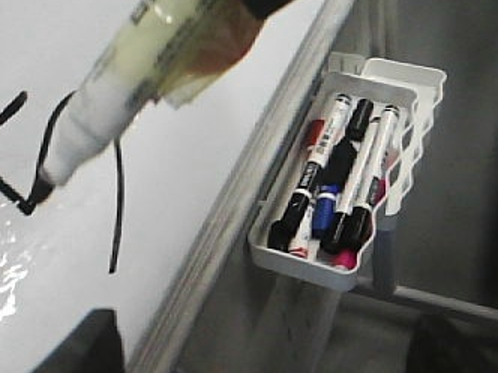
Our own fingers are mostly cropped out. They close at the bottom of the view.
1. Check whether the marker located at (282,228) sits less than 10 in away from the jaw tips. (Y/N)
N
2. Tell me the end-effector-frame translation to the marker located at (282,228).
right: 0.7 in; down: 6.8 in; forward: 15.6 in
